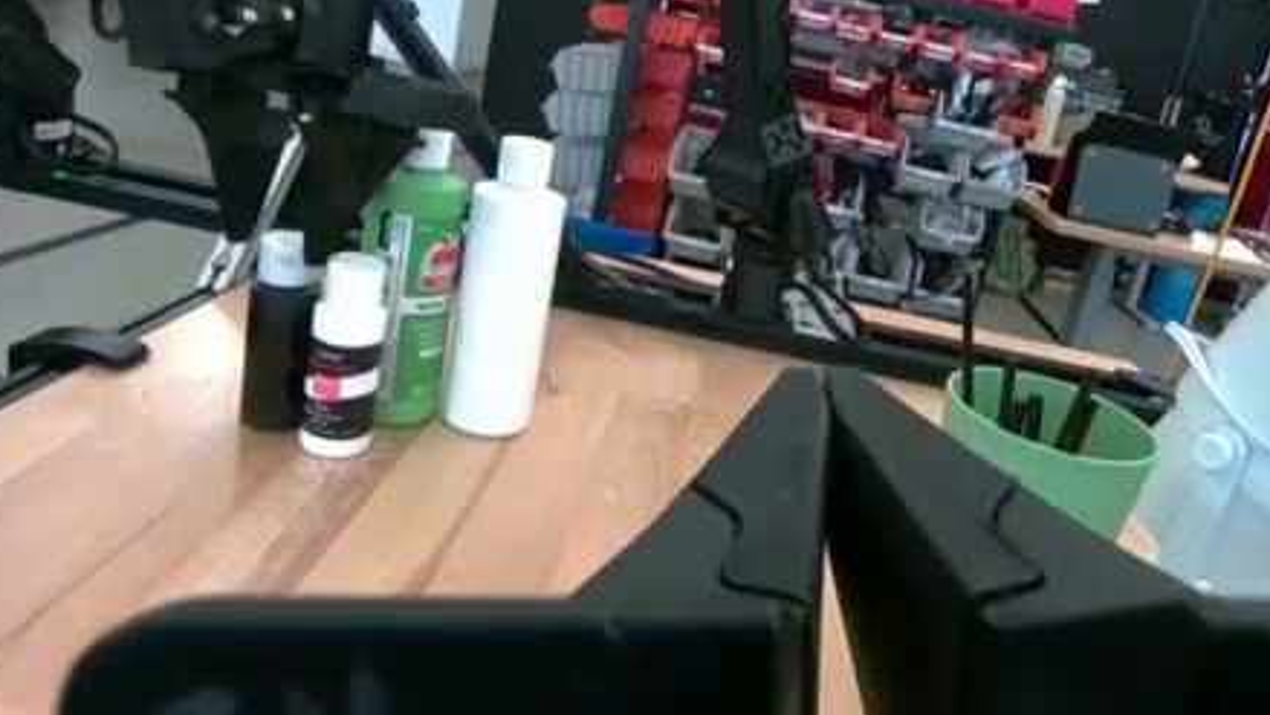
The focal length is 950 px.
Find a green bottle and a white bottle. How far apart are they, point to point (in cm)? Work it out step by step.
Green bottle: at (420, 201), depth ≈ 47.4 cm
White bottle: at (519, 209), depth ≈ 48.5 cm
Offset across the image ≈ 4.7 cm
Depth offset = 48.5 - 47.4 = 1.1 cm
Straight-line distance = √(offset across the image² + depth offset²) = √(4.7² + 1.1²) = 4.8 cm
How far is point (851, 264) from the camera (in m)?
2.362
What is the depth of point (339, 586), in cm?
37.9
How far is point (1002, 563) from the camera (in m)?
0.062
